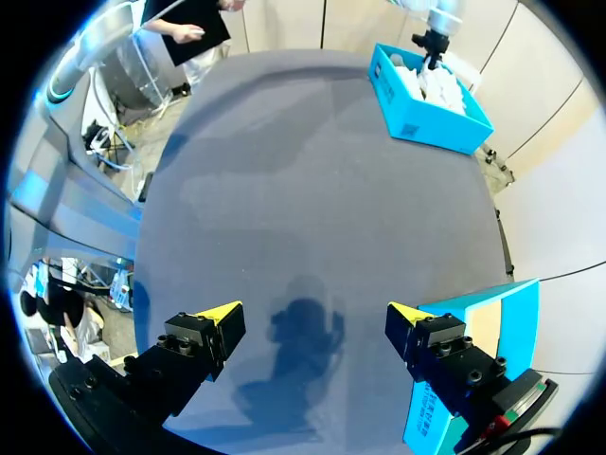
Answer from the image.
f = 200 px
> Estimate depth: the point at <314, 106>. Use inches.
18.5 in.
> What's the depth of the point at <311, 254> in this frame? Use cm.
36.2 cm.
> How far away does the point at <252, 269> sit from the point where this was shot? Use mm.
349 mm.
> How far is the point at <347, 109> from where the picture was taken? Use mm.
474 mm.
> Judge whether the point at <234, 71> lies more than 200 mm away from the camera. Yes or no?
Yes.
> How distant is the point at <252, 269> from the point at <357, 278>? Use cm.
19.3 cm.
